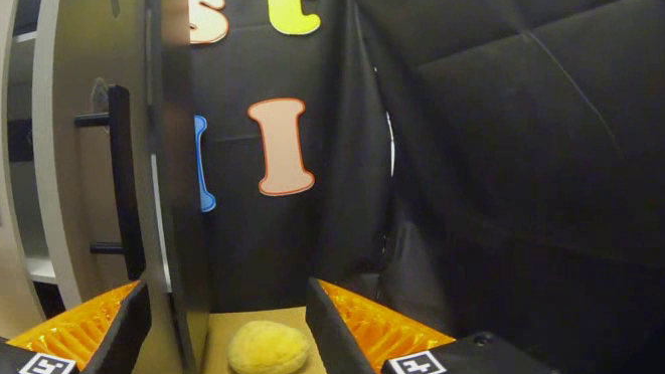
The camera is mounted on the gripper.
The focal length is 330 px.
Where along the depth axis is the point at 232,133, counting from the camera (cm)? Approximately 95.0 cm.
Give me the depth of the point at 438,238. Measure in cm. Depth: 87.0 cm.
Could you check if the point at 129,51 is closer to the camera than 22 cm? no
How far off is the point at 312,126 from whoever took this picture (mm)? Somewhere near 1062 mm.
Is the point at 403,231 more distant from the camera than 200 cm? no
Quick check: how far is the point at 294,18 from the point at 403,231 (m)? ~0.911 m
